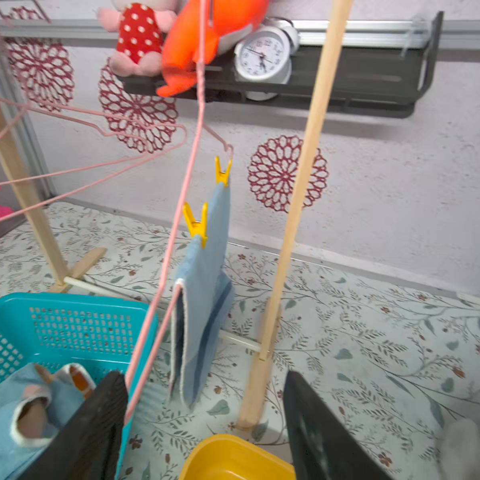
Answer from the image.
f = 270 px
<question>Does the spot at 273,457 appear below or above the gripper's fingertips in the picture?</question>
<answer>below</answer>
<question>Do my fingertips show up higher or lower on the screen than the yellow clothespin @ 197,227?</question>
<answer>lower</answer>
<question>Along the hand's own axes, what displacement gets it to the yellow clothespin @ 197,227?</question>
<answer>left 0.4 inches, down 1.5 inches, forward 8.1 inches</answer>
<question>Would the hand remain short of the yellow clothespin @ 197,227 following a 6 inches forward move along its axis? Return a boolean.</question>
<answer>true</answer>
